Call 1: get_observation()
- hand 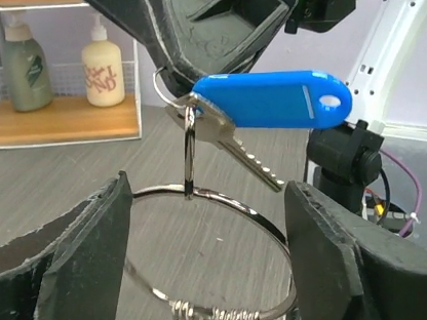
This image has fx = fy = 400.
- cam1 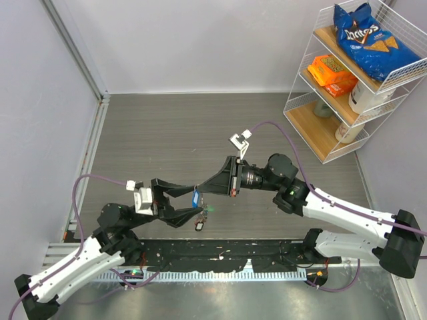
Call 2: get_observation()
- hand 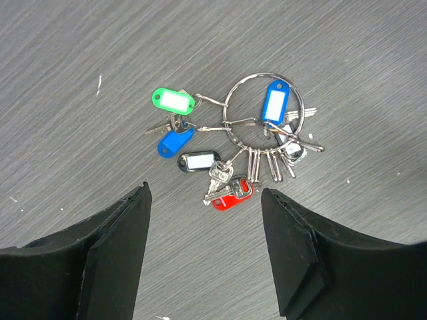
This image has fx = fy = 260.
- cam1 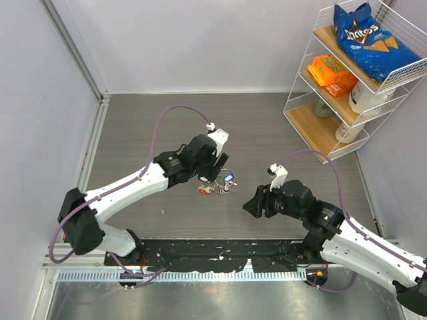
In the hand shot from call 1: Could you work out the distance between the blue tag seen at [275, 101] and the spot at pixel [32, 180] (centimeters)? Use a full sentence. distance from the blue tag seen at [275, 101] to the spot at pixel [32, 180] is roughly 59.6 cm
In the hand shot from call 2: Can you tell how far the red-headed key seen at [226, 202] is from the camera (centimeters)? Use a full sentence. The distance between the lens and the red-headed key seen at [226, 202] is 29.1 cm.
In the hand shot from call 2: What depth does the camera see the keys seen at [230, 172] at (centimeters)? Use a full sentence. The keys seen at [230, 172] sits 28.7 cm from the camera.
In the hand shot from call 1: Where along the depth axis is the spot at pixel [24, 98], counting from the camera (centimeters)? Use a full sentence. The depth of the spot at pixel [24, 98] is 79.5 cm.
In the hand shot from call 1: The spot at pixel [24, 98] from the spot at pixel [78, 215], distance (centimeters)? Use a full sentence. The segment joining the spot at pixel [24, 98] and the spot at pixel [78, 215] has a length of 78.1 cm.
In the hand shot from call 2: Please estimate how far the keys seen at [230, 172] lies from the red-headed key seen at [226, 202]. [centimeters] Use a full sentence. The distance from the keys seen at [230, 172] to the red-headed key seen at [226, 202] is 3.4 cm.
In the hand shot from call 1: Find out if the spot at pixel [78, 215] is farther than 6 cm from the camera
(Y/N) Y
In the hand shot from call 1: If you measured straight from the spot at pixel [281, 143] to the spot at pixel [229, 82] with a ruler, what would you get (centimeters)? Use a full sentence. The segment joining the spot at pixel [281, 143] and the spot at pixel [229, 82] has a length of 64.4 cm.
